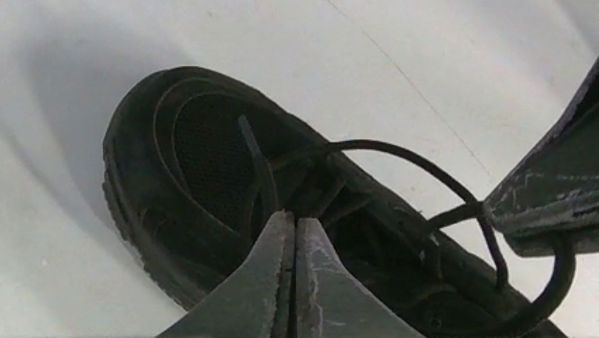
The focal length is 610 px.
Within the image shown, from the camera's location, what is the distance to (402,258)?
0.786 feet

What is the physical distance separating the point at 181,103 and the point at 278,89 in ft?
0.331

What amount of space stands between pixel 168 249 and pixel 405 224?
0.316 feet

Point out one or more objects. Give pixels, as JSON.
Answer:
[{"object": "thin black lace", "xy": [260, 164]}]

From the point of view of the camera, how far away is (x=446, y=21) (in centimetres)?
40.9

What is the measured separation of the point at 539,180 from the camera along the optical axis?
13.6 centimetres

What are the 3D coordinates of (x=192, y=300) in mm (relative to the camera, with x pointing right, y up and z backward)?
(-46, -56, -259)

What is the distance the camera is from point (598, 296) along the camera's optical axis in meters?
0.408

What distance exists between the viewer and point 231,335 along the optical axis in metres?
0.078

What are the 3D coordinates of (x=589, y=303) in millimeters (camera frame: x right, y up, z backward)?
(194, -90, -403)

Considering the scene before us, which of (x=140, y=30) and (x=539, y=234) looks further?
(x=140, y=30)

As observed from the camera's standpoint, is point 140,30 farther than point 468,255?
Yes

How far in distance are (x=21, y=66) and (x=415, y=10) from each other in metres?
0.244

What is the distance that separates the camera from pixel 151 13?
31.4 cm

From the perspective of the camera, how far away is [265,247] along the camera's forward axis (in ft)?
0.390

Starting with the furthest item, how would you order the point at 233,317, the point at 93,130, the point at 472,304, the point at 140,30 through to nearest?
the point at 140,30 > the point at 93,130 > the point at 472,304 > the point at 233,317

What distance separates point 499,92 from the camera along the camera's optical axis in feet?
1.362

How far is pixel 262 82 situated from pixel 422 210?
4.76 inches
